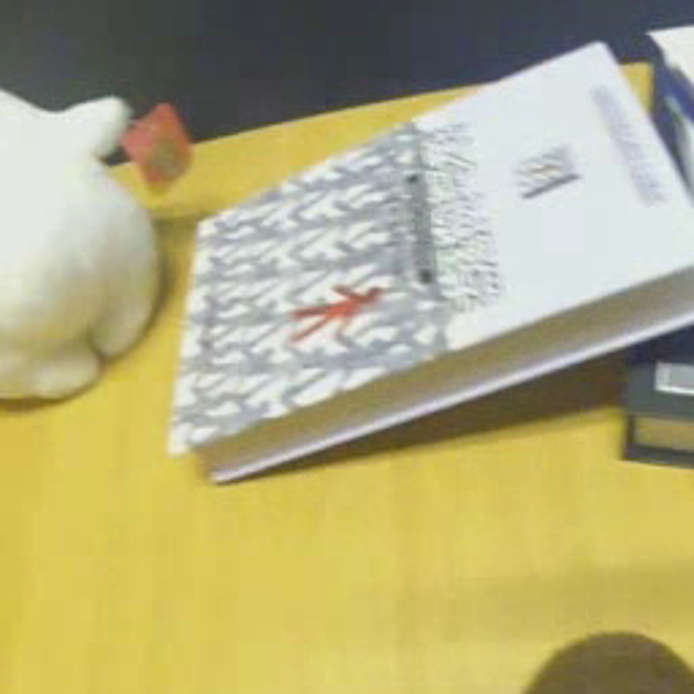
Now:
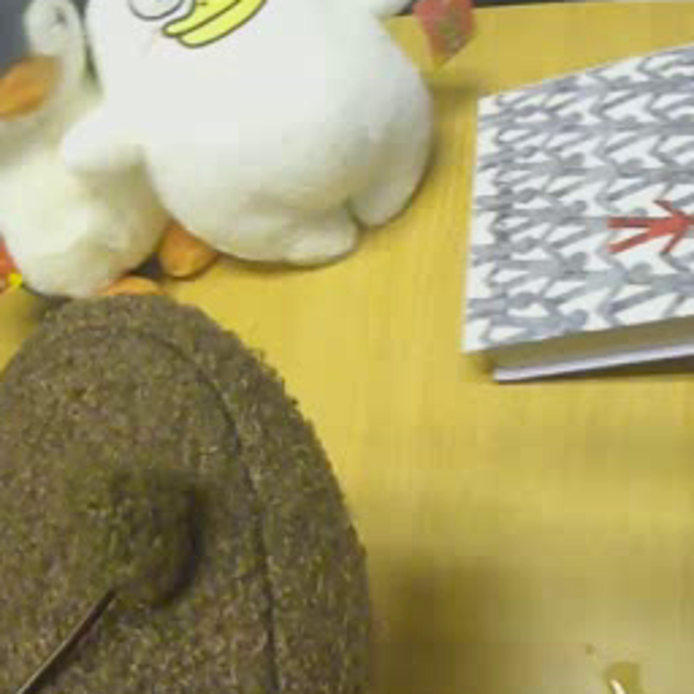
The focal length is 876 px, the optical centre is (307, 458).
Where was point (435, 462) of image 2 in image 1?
[165, 569]
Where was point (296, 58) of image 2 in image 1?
[15, 201]
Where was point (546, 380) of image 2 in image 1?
[259, 477]
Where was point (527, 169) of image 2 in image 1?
[232, 280]
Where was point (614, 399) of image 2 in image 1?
[326, 488]
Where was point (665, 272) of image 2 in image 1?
[337, 351]
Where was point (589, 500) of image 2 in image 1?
[303, 583]
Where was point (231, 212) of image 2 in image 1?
out of view
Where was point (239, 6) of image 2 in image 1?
out of view
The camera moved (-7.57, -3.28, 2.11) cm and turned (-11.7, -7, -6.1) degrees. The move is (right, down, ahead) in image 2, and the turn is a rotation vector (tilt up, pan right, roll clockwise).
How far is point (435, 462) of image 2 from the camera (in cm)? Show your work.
Same point in image 1: (165, 569)
Lens distortion: too large to triangulate
Depth by eye ≈ 37.9 cm
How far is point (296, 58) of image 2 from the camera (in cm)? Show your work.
Same point in image 1: (15, 201)
Lens distortion: too large to triangulate
Depth by eye ≈ 33.3 cm
